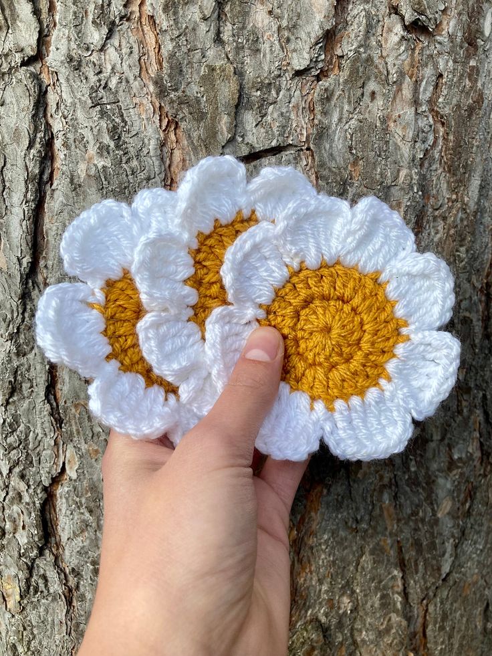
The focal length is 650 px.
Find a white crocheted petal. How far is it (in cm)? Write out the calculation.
Position in the image: (72, 328)
Endpoints: (56, 285), (91, 377)
Size in the image = √((91 - 56)² + (377 - 285)²) = 98 px
True size ≈ 4.5 cm
Depth = focal length · true size / size in the image = 650 · 4.5 / 98 = 29.8 cm
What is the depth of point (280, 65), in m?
0.33
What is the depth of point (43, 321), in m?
0.29
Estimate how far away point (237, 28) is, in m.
0.33
